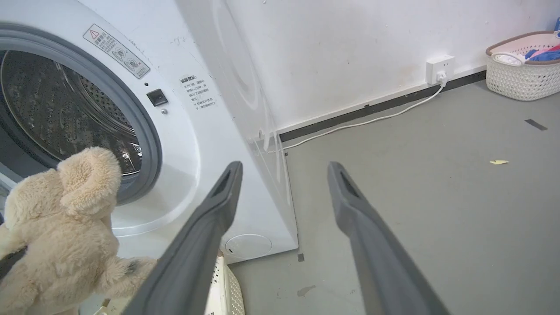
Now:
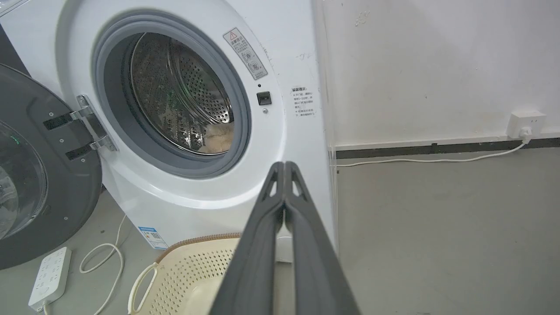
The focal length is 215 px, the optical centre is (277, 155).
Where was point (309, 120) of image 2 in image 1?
[213, 110]
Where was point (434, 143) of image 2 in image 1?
[366, 105]
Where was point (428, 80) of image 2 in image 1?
[346, 46]
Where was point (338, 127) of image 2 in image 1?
[275, 110]
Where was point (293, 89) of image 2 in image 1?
[182, 80]
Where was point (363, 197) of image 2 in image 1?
[314, 173]
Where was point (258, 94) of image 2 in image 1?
[149, 94]
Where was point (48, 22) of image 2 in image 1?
out of view
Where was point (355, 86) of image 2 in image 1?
[279, 65]
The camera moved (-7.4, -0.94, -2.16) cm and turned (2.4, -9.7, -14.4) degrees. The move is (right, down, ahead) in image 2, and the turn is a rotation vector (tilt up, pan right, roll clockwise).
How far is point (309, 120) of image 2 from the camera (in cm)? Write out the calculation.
Same point in image 1: (213, 110)
Lens distortion: small
Corrected for the turn = (213, 110) rotated by (-2.4, 9.7, 14.4) degrees = (263, 111)
Disparity in x = 263 - 309 = -46 px
Pixels from centre = 263 - 277 = -14 px
Depth = (focal length * move right - pixels from centre * move ahead) / disparity = (215 * (-7.4) - (-14) * (-2.16)) / (-46) = (-1591 - 30.24) / (-46) = -1621.24 / (-46) = 35.2 cm
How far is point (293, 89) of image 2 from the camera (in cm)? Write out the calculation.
Same point in image 1: (182, 80)
Lens distortion: small
Corrected for the turn = (182, 80) rotated by (-2.4, 9.7, 14.4) degrees = (242, 78)
Disparity in x = 242 - 293 = -51 px
Pixels from centre = 242 - 277 = -35 px
Depth = (focal length * move right - pixels from centre * move ahead) / disparity = (215 * (-7.4) - (-35) * (-2.16)) / (-51) = (-1591 - 75.6) / (-51) = -1666.6 / (-51) = 32.7 cm
